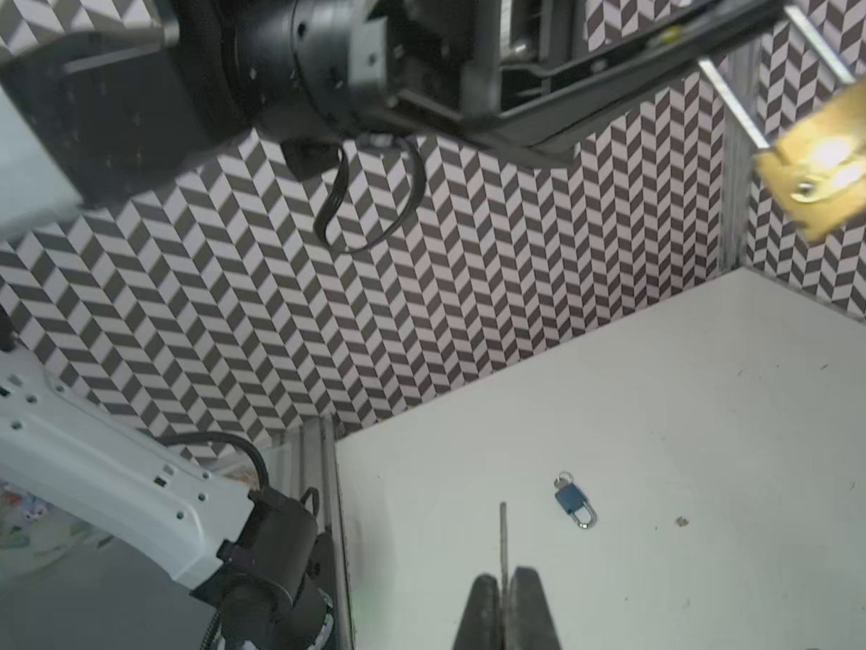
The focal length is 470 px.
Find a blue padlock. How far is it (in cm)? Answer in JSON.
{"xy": [571, 496], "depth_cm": 50.1}
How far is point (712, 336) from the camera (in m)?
0.672
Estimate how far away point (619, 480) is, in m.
0.515
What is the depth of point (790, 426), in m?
0.525
